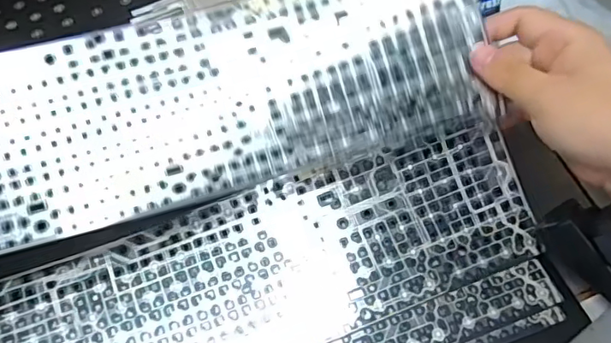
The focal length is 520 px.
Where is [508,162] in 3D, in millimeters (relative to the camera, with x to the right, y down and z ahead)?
(145, -5, 374)

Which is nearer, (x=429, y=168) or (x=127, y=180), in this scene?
(x=127, y=180)

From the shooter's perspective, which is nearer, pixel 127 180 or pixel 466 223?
pixel 127 180

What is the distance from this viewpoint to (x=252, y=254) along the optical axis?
361 millimetres

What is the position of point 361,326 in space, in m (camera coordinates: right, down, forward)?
(0.037, 0.104, 0.342)

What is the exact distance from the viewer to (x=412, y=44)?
0.356m

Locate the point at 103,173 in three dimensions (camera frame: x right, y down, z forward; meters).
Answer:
(-0.127, 0.002, 0.331)

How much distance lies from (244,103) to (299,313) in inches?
5.67

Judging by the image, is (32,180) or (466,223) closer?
(32,180)

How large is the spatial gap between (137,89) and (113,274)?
125 mm

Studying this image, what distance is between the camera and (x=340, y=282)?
355mm

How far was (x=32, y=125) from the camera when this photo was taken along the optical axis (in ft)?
1.087

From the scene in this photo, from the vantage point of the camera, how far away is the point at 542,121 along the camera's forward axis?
12.91 inches

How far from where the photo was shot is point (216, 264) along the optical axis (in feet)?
1.171

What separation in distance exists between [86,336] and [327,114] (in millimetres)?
214

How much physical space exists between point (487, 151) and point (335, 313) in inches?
6.21

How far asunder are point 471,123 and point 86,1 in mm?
314

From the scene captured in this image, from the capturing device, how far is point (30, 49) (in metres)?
0.335

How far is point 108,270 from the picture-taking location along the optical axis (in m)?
0.352

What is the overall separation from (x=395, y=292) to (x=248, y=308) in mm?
101

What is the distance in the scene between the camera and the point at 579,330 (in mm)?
348
